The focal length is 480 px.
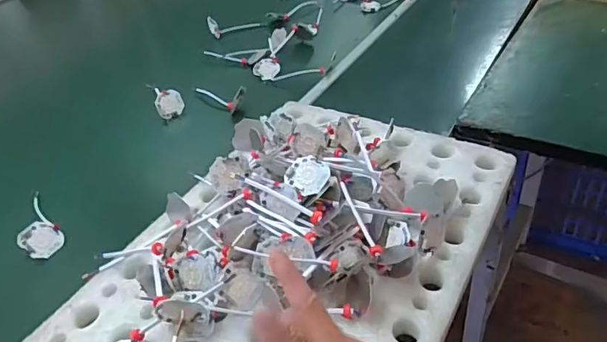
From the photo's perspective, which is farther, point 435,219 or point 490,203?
point 490,203

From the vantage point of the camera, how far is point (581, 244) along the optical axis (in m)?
1.387

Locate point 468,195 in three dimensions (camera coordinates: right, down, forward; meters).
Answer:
(0.208, 0.031, 0.599)

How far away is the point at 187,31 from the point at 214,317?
216.2cm

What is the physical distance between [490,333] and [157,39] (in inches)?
76.90

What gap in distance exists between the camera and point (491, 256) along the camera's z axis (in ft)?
3.135

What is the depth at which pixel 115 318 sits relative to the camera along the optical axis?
50.4 centimetres

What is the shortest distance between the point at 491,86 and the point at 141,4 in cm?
185.0

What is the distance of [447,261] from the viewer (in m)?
0.530

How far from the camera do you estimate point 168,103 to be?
0.894m

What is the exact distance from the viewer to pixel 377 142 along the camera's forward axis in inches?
25.34

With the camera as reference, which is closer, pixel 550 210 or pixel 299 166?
pixel 299 166

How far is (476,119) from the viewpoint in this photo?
0.760m

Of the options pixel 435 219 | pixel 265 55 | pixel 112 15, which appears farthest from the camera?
pixel 112 15

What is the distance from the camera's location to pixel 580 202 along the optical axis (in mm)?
1337

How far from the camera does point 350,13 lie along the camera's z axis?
1191 mm

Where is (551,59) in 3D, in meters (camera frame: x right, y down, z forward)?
(0.471, -0.211, 0.906)

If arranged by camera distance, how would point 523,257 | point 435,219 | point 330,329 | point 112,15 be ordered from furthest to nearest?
1. point 112,15
2. point 523,257
3. point 435,219
4. point 330,329

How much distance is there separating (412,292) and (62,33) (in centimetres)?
201.0

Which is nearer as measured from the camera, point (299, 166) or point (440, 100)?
point (299, 166)

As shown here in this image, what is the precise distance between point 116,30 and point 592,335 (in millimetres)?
2157

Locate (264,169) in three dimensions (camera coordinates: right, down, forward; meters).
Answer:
(-0.053, -0.002, 0.656)

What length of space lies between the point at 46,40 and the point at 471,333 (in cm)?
190.9
